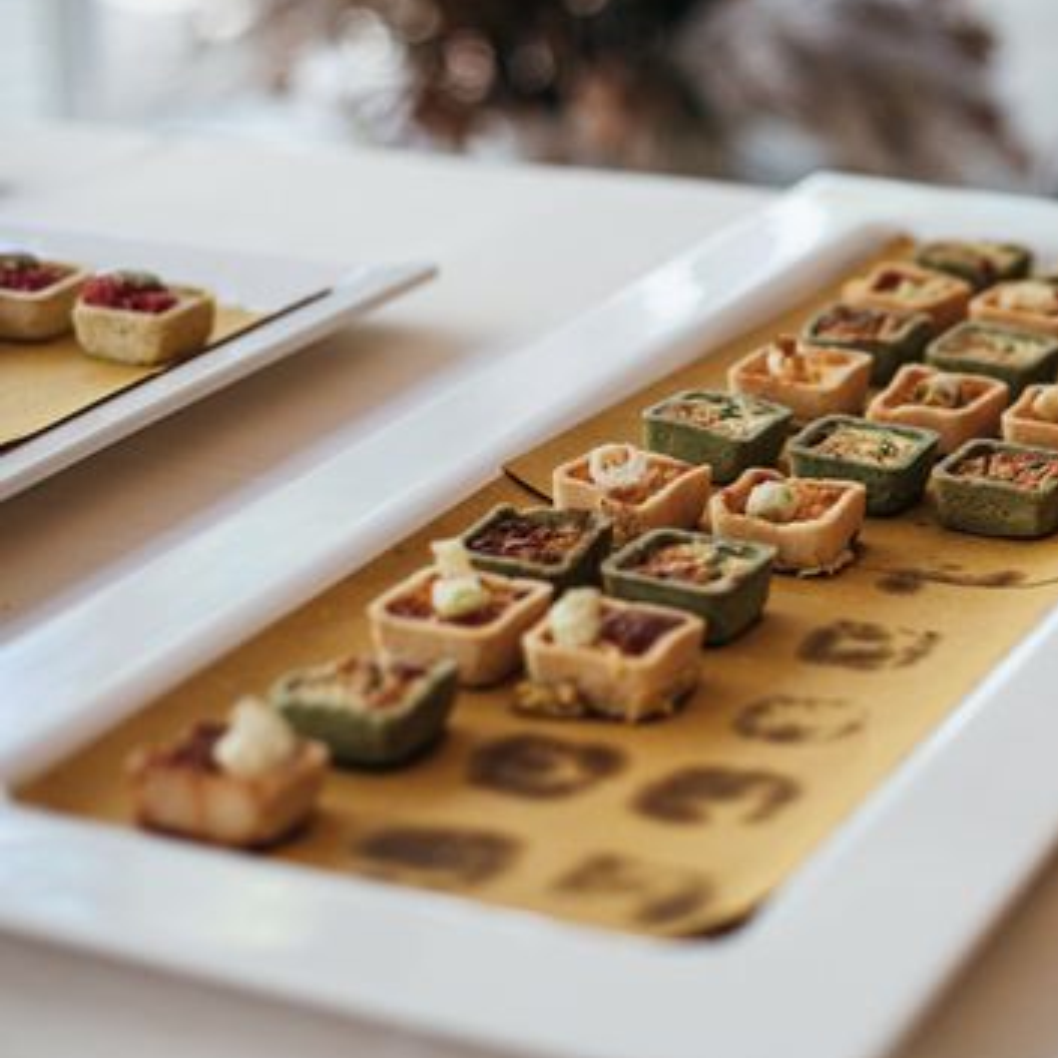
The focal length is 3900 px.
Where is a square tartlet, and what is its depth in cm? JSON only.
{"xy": [226, 788], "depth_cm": 79.2}
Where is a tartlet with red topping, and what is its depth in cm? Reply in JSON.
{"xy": [617, 653], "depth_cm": 85.5}
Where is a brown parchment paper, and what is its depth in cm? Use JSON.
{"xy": [740, 719], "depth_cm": 86.0}
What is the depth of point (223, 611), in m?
0.884
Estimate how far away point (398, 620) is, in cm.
87.3
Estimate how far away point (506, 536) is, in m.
0.929
